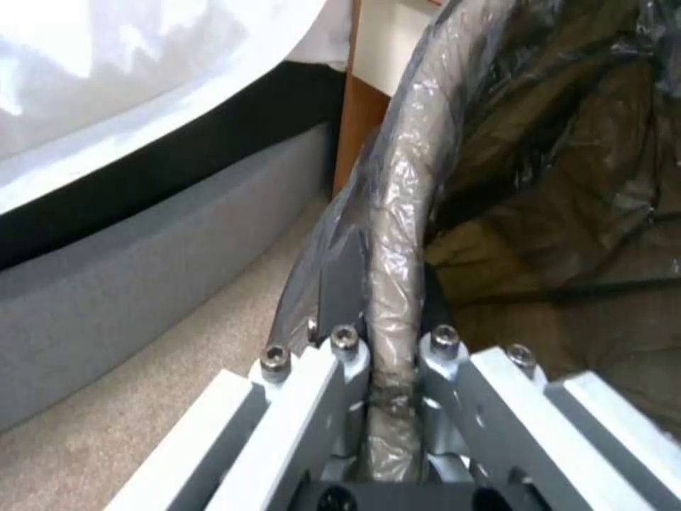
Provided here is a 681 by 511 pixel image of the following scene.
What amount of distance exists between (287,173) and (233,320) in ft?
0.789

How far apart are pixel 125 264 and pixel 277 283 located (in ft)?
0.921

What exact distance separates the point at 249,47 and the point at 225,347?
1.190 feet

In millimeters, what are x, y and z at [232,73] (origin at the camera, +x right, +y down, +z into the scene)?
(-134, -173, 436)

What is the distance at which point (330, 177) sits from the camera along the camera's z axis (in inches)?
33.93

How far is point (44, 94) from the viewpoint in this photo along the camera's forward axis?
12.44 inches

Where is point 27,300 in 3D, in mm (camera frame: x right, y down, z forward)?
(-362, 38, 399)

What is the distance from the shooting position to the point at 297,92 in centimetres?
63.4

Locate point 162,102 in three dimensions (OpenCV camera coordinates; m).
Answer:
(-0.202, -0.132, 0.395)

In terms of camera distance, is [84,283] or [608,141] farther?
[84,283]

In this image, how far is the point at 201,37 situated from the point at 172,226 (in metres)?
0.214

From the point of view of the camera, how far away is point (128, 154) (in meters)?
0.431

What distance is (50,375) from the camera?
17.74 inches

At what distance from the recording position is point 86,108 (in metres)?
0.344

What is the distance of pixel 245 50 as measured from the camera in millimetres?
439

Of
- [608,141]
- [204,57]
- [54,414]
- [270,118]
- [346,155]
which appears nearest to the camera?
[608,141]

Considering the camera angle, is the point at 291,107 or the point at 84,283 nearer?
the point at 84,283

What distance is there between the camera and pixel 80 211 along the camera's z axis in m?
0.416

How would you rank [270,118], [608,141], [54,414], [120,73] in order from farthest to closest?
[270,118], [54,414], [120,73], [608,141]

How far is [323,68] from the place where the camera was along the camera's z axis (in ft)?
2.169

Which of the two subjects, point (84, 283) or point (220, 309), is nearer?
point (84, 283)

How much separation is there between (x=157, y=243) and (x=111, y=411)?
192 mm

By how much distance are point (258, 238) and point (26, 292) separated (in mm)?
366
